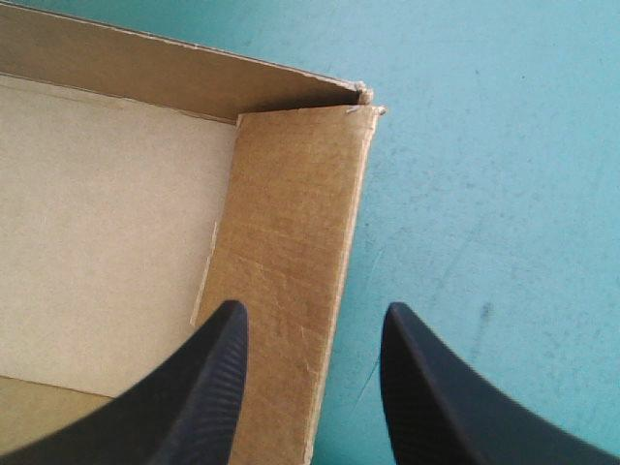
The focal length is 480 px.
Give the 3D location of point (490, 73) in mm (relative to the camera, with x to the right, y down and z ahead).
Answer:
(109, -82, 289)

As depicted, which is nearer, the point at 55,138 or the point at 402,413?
the point at 402,413

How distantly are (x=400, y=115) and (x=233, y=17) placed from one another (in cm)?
11.7

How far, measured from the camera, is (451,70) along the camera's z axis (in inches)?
11.41

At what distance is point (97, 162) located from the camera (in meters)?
0.284

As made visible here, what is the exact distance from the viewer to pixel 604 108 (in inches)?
11.29

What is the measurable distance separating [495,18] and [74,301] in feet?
0.986

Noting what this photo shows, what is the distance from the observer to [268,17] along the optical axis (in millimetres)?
292

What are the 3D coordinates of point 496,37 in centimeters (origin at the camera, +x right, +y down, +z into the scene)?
(11.3, -10.4, 29.0)

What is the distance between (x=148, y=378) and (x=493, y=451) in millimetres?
55

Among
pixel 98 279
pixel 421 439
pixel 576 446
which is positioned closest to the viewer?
pixel 576 446

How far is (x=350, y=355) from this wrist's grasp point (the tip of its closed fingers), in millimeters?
174

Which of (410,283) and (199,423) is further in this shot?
(410,283)

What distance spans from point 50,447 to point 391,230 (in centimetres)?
24.2

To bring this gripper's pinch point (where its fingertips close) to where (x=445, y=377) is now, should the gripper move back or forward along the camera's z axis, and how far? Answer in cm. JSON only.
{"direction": "back", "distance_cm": 3.8}

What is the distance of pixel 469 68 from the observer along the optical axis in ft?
0.950

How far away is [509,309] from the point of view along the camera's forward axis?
0.934 ft

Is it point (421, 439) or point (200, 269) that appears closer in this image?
point (421, 439)

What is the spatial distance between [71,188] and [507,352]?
27.4 cm

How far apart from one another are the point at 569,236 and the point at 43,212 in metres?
0.309

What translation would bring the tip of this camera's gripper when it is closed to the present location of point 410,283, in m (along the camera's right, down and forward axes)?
(0.059, 0.012, 0.164)

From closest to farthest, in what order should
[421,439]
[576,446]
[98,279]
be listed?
[576,446] → [421,439] → [98,279]

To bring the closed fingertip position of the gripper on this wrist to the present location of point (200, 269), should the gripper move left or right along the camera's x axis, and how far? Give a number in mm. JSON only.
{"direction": "left", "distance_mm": 65}

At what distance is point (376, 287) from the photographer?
0.287 meters

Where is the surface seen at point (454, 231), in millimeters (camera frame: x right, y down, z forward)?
(87, 13, 287)

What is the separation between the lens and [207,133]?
0.935ft

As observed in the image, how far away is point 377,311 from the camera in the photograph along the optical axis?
0.286 m
